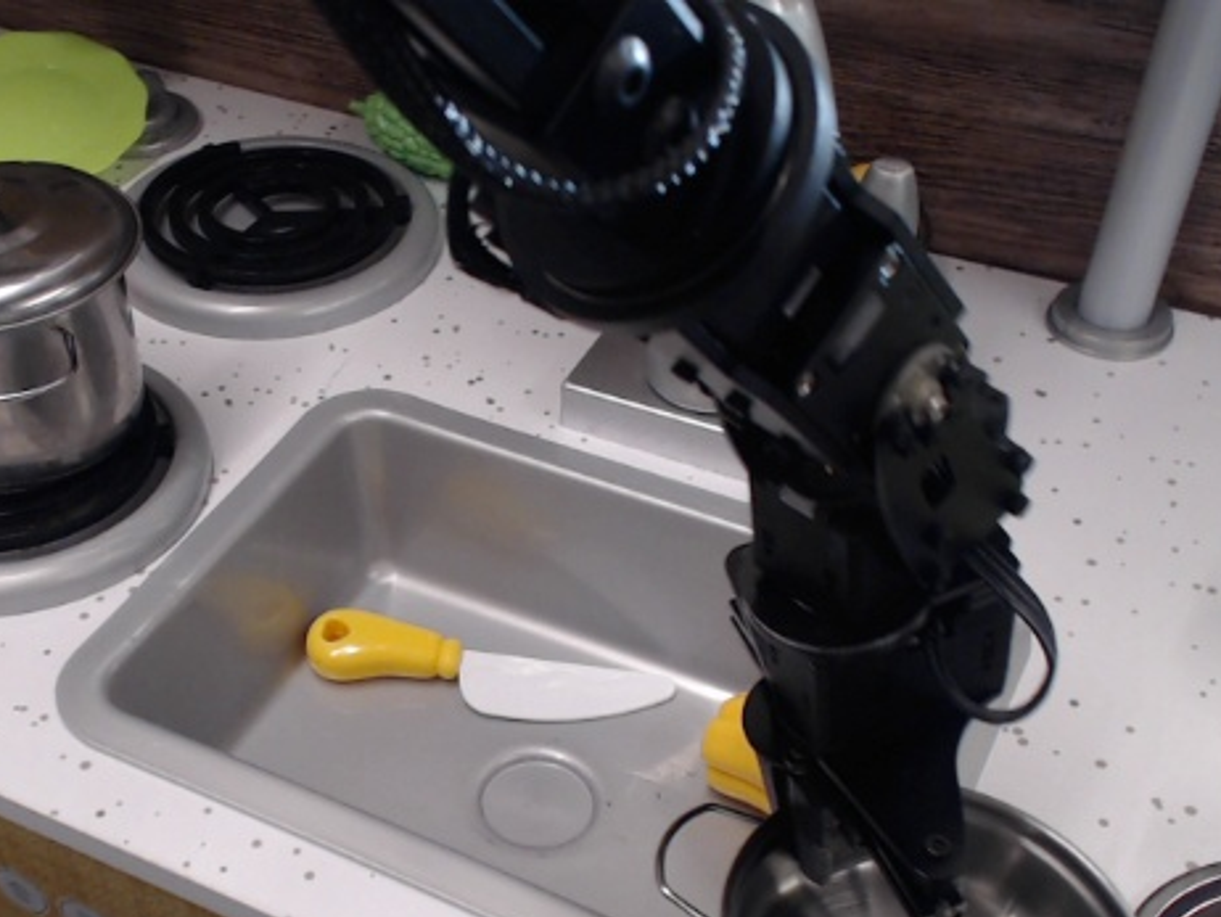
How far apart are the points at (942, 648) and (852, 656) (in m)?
0.030
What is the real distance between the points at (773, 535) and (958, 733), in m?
0.074
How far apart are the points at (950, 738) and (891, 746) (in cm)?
1.3
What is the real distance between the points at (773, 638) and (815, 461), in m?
0.041
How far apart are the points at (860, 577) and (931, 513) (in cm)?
2.1
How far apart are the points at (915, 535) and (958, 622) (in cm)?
4.9
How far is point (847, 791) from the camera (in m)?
0.356
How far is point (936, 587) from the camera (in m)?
0.318
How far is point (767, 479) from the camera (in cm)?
31.1
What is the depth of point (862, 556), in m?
0.306
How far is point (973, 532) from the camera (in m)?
0.316
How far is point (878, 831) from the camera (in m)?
0.349
